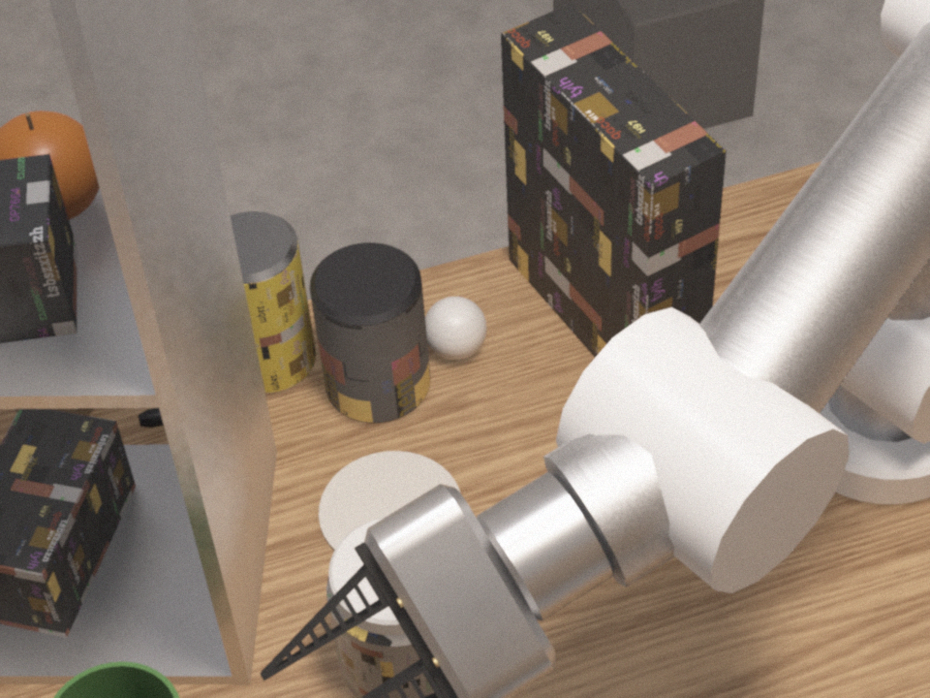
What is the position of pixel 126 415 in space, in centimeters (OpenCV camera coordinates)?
(-23.6, 4.6, 128.9)

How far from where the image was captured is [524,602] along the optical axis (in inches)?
35.45

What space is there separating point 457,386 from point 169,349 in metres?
0.406

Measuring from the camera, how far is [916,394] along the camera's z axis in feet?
3.665

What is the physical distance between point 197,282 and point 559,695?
0.350 meters

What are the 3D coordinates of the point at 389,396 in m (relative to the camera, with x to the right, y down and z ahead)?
(-0.051, 0.032, 1.250)

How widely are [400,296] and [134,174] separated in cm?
37.9

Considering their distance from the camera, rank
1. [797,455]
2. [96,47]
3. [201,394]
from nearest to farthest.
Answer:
[96,47] → [797,455] → [201,394]

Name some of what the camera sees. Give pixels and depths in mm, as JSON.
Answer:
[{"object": "can", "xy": [371, 332], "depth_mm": 1197}]

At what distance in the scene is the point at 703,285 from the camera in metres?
1.209

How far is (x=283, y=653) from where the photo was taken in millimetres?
898

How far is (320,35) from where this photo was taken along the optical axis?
9.466 feet

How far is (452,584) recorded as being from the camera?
0.891 m

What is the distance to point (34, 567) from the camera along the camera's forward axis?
1110 mm

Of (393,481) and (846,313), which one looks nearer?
(846,313)

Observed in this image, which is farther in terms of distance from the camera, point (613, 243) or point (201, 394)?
point (613, 243)

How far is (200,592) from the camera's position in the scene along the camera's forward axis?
1178mm

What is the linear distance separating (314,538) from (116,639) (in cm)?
14.4
